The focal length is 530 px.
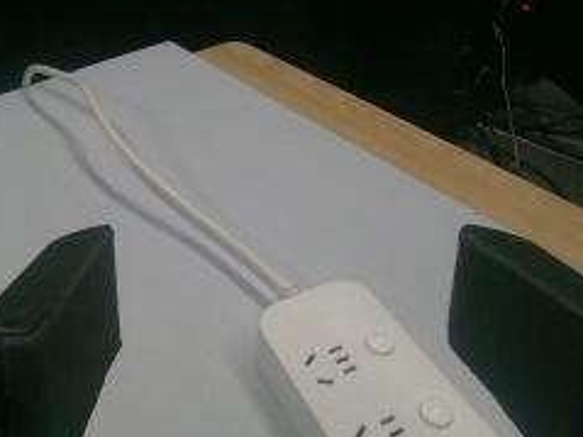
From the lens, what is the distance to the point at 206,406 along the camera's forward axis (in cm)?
26.7

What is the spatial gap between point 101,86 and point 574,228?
43.9 cm

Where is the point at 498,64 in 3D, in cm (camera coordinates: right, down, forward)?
(74.0, -55.5, 202.0)

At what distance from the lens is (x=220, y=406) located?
268mm

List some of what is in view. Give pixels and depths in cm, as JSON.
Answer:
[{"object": "strip", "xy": [396, 411], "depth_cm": 24.3}]

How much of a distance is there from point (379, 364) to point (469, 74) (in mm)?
1934

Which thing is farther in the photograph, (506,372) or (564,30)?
(564,30)

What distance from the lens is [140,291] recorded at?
31.9 centimetres

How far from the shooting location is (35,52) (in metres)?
0.577

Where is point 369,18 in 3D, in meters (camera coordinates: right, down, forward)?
(0.214, -0.563, 1.534)

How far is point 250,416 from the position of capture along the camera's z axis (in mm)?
265

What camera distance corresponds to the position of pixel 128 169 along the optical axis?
41.3cm

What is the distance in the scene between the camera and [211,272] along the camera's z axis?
338mm

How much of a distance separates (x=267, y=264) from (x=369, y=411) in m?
0.109

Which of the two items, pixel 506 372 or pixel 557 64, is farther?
pixel 557 64

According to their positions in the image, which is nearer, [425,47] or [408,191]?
[408,191]

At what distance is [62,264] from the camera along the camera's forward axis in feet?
0.264

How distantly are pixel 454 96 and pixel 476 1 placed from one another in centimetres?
33.2
